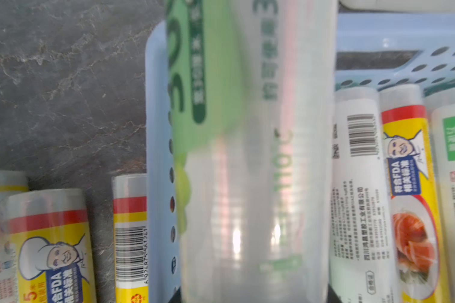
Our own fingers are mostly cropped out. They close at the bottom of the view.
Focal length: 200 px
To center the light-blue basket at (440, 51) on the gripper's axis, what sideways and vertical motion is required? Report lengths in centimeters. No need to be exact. right: 11 cm / up: 10 cm
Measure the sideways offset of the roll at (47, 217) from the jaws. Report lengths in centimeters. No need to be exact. left: 14 cm
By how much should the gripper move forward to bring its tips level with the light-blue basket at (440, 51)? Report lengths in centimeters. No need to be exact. 7 cm
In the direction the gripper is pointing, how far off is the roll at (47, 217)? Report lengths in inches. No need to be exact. 2 in
